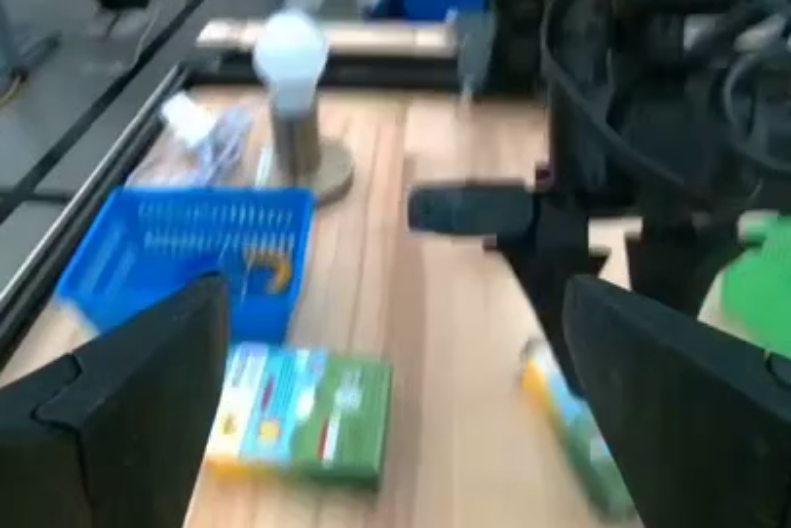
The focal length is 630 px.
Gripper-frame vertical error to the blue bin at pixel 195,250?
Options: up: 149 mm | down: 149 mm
down: 149 mm
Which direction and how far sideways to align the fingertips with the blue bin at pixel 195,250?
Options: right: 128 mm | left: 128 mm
left: 128 mm
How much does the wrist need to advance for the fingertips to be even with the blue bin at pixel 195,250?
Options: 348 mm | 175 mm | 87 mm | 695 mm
348 mm
